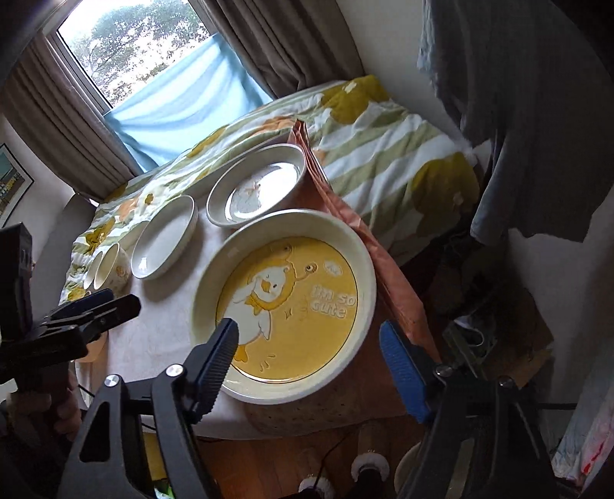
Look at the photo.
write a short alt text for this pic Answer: Gripper view of a table with several dishes, next to a bed by a window.
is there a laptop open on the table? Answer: No, there's no laptop on the table.
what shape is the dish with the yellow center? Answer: Round
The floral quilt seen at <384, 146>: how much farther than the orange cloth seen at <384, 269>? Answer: about 37.3 cm
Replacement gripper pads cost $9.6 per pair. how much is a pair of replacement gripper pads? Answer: A pair costs $9.6.
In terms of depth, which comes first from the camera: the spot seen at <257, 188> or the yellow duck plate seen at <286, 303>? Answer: the yellow duck plate
